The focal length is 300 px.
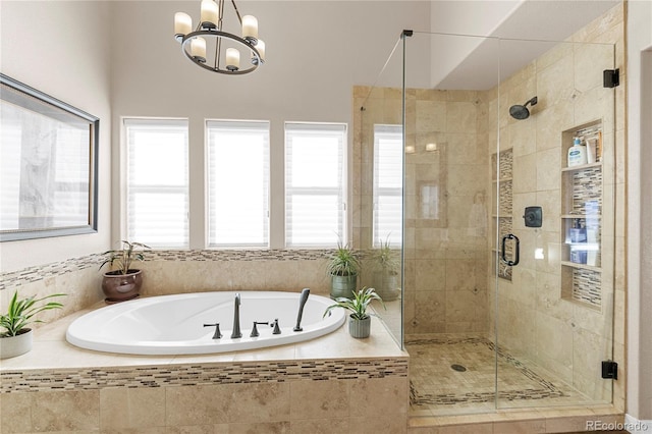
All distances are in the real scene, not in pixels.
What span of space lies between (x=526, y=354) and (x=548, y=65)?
2036 mm

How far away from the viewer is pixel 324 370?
5.14 feet

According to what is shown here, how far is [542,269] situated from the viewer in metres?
2.12

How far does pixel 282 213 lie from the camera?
2.79m

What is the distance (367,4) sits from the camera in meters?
2.81

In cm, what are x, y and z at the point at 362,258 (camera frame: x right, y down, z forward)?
(32, 36, 267)

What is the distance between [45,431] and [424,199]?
9.01 feet

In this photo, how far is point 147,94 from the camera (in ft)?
8.78

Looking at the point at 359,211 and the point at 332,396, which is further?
the point at 359,211

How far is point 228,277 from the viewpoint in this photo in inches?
108

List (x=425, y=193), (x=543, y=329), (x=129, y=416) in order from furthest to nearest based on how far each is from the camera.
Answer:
(x=425, y=193), (x=543, y=329), (x=129, y=416)

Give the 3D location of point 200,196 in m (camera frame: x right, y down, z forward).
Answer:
(-1.13, -0.19, 2.73)

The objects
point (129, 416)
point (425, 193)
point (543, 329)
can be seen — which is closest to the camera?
point (129, 416)

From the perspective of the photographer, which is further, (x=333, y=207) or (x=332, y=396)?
(x=333, y=207)

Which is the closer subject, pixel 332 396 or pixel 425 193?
pixel 332 396

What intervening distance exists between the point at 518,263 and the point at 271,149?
7.24ft

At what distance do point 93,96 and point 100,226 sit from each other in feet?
3.48

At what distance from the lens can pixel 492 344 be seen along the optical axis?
2502 mm

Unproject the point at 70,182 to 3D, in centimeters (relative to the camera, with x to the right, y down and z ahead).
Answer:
(-188, -25, 223)

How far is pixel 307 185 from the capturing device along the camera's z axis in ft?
9.41

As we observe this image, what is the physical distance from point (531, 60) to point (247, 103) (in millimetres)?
2269

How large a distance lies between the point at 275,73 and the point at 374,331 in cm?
231

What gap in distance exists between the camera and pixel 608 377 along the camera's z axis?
5.98 feet
